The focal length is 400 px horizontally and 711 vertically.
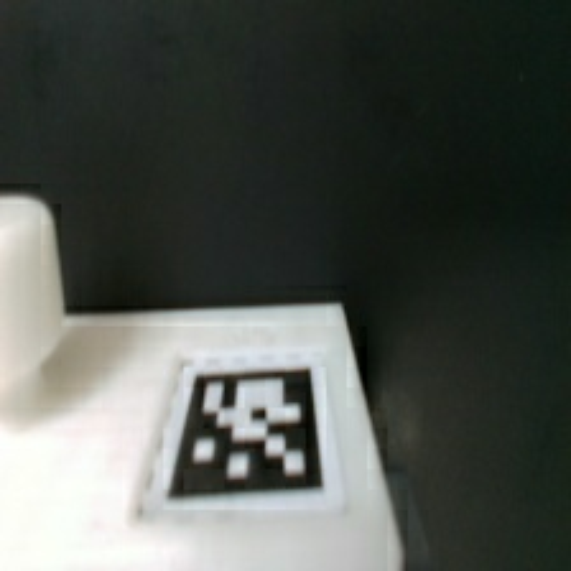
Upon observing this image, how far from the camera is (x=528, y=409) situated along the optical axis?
0.09 metres

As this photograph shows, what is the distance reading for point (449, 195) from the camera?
3.25 inches

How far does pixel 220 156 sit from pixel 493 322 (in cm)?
6.2

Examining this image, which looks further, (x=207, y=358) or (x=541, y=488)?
(x=541, y=488)

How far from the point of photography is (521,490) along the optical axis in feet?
0.32

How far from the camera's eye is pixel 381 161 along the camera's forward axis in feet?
0.27

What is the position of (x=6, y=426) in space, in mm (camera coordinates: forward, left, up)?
(63, 44, -13)

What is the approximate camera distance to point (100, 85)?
0.08 meters

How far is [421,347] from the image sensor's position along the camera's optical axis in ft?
0.29

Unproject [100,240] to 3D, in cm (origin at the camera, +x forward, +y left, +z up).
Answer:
(8.3, 3.9, 0.5)

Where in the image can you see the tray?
(251, 429)

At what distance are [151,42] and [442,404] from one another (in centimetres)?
7.5

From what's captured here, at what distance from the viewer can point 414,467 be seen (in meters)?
0.10

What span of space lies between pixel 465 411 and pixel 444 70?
4.4 centimetres

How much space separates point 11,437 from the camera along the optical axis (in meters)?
0.06
